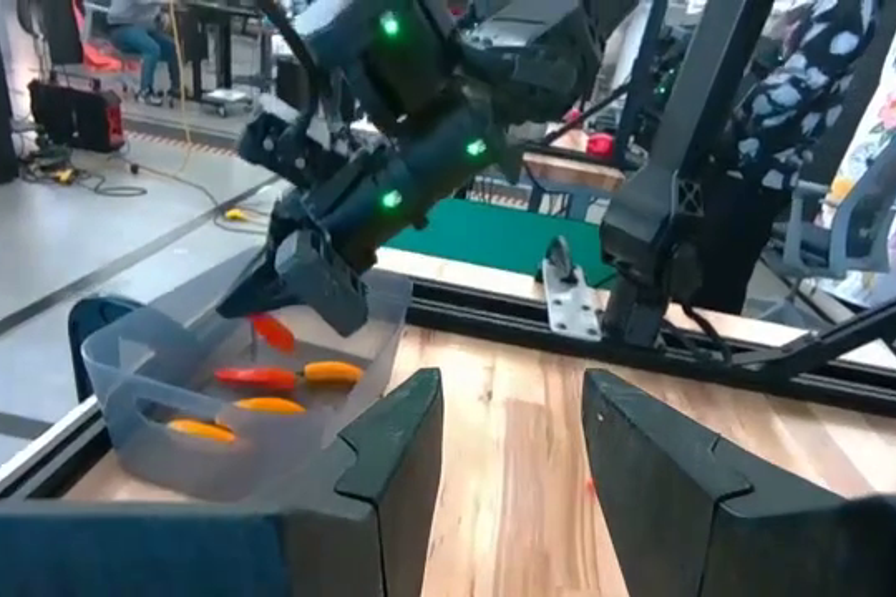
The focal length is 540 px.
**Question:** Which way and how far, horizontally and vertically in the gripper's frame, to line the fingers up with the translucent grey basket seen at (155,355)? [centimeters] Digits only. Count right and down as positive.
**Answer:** (-21.7, 9.6)

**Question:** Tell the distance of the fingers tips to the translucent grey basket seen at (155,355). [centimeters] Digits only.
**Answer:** 32.3

